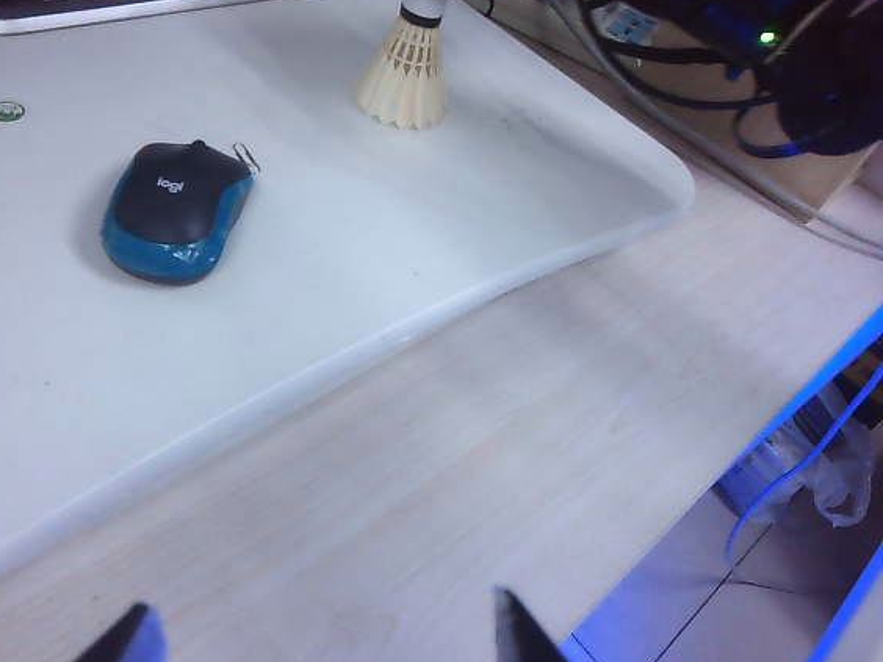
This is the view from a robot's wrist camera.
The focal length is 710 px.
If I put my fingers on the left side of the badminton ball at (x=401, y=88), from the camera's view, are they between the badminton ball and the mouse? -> yes
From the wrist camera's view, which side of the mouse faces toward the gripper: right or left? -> right
